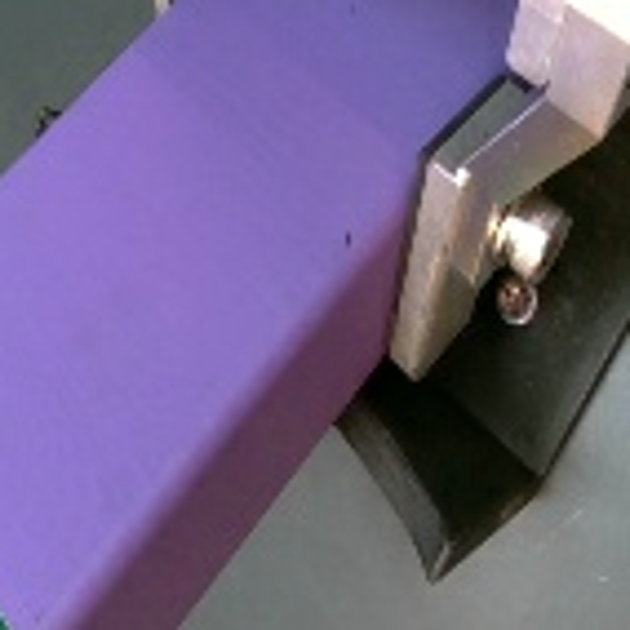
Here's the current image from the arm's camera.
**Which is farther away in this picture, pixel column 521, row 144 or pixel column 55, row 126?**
pixel column 55, row 126

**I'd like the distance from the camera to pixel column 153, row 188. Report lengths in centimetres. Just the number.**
12.7

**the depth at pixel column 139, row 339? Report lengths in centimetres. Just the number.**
11.5

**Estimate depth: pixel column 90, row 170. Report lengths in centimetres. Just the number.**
12.9

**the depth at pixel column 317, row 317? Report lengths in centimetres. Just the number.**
11.6

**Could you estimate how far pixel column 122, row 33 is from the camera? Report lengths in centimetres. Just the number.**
25.4

